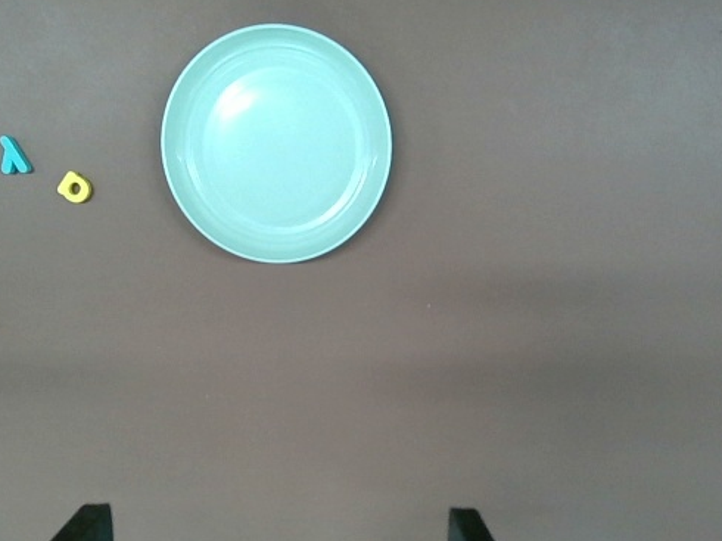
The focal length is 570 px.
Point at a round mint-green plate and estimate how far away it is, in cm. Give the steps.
Location: (276, 142)
Edges: (277, 24), (277, 263)
Size in pixels = 263 − 24 = 239 px
Actual size ≈ 20.2 cm
Distance from the camera = focal length × actual size / size in pixels = 570 × 20.2 / 239 = 48.2 cm
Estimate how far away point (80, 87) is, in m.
0.502
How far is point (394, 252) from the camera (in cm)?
54.4
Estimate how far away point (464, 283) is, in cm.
55.3
